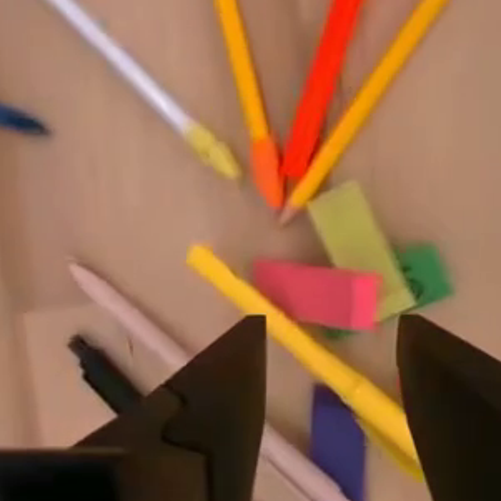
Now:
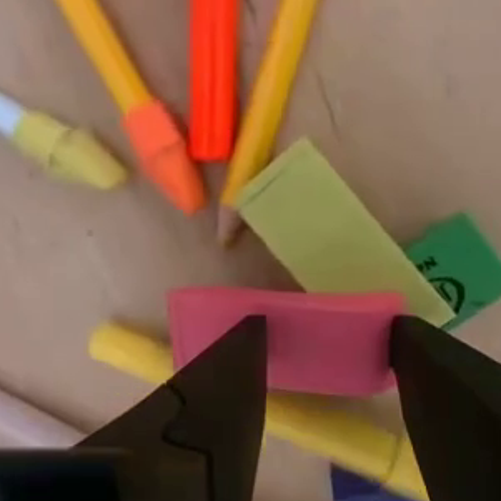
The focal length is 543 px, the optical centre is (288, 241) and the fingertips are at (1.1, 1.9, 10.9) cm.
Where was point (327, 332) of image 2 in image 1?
[337, 291]
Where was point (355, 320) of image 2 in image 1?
[356, 288]
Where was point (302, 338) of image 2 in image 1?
[322, 286]
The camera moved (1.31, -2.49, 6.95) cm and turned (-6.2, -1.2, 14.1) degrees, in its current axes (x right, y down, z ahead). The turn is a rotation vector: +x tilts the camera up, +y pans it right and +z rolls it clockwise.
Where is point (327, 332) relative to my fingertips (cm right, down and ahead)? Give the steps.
Match in image 1: (337, 291)
Lens distortion: small
With the camera's turn undone = (337, 291) rotated by (6.2, 1.2, -14.1) degrees = (352, 218)
Shift in y = 218 − 332 = -114 px
Pixels from centre = 218 − 241 = -23 px
Depth = (focal length × move down − pixels from centre × move ahead) / shift = (543 × (-2.49) − (-23) × 6.95) / (-114) = (-1352.07 − (-159.85)) / (-114) = -1192.22 / (-114) = 10.5 cm
Right of the camera = (x − centre x) × depth / focal length = (327 − 288) × 10.5 / 543 = 0.8 cm
Down from the camera = (y − centre y) × depth / focal length = (332 − 241) × 10.5 / 543 = 1.8 cm
Offset = (right, down, depth) − fingertips = (0.8, 1.8, 10.5) − (1.1, 1.9, 10.9) = (-0.3, -0.1, -0.4) cm
Between the fingers? yes
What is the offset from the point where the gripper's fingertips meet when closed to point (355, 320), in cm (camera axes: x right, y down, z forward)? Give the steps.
Match in image 1: (356, 288)
Lens distortion: small
With the camera's turn undone = (356, 288) rotated by (6.2, 1.2, -14.1) degrees = (370, 210)
Shift in y = 210 − 320 = -110 px
Pixels from centre = 210 − 241 = -31 px
Depth = (focal length × move down − pixels from centre × move ahead) / shift = (543 × (-2.49) − (-31) × 6.95) / (-110) = (-1352.07 − (-215.45)) / (-110) = -1136.62 / (-110) = 10.3 cm
Right of the camera = (x − centre x) × depth / focal length = (355 − 288) × 10.3 / 543 = 1.3 cm
Down from the camera = (y − centre y) × depth / focal length = (320 − 241) × 10.3 / 543 = 1.5 cm
Offset = (right, down, depth) − fingertips = (1.3, 1.5, 10.3) − (1.1, 1.9, 10.9) = (0.2, -0.4, -0.6) cm
Between the fingers? yes
